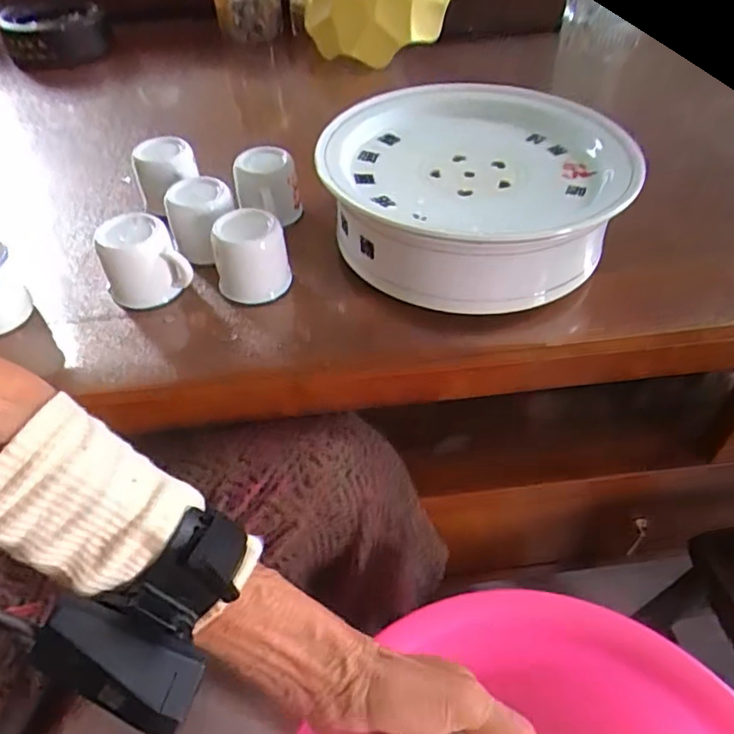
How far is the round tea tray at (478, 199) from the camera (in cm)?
46.0
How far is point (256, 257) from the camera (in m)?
0.408
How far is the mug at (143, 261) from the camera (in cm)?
43.3
